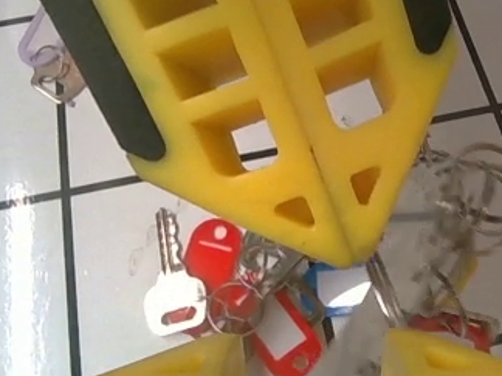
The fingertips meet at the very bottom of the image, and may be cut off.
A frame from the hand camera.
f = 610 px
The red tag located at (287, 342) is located 149 mm from the end effector's fingertips.
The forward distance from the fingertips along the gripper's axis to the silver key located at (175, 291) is 128 mm.
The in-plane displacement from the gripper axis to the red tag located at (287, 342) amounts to 8 mm left and 103 mm down.
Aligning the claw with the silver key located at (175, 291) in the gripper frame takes 54 mm left and 95 mm down.
